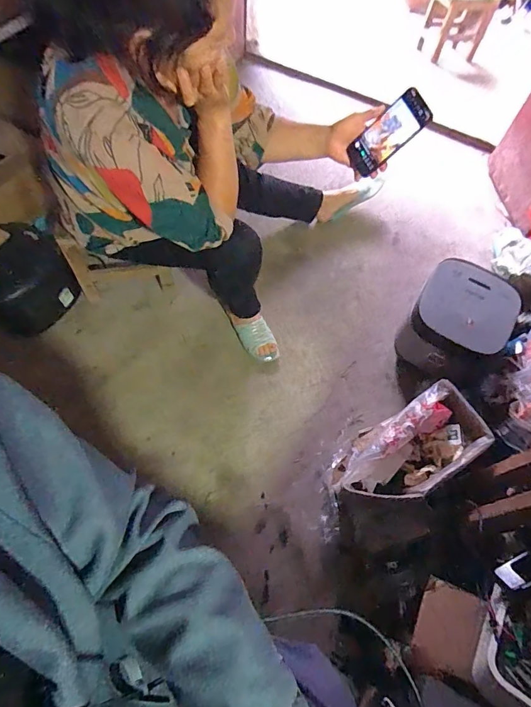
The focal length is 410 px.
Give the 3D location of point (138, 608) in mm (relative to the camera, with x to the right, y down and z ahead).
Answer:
(-96, 193, 302)

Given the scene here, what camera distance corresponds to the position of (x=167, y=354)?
125.4 cm

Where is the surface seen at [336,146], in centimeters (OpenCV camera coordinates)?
(15.0, -43.3, 86.7)

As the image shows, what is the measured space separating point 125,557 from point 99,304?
1072 millimetres

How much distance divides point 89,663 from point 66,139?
2.248 ft

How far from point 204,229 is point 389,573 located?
2.754 ft

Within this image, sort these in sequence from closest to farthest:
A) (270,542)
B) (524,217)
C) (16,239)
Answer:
1. (270,542)
2. (16,239)
3. (524,217)

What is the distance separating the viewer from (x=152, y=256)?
989 millimetres

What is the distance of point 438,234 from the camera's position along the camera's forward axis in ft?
5.180

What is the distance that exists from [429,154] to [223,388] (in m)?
1.335

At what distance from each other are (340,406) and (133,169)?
83.4 cm

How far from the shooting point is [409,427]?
98.6cm

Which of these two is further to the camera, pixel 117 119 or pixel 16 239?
pixel 16 239

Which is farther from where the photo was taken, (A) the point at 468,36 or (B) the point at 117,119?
(A) the point at 468,36

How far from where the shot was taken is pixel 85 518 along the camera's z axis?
281mm

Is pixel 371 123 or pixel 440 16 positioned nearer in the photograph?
pixel 371 123

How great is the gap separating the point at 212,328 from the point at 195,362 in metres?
0.124

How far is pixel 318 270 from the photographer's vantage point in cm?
146.6

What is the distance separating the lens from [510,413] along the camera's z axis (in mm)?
1061

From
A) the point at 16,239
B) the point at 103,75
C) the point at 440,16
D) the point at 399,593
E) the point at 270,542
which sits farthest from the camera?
the point at 440,16

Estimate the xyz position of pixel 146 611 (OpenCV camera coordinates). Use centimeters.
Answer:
(-9.0, 19.6, 30.1)

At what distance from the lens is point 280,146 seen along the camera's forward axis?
90.1 cm

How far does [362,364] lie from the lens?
1.272 meters
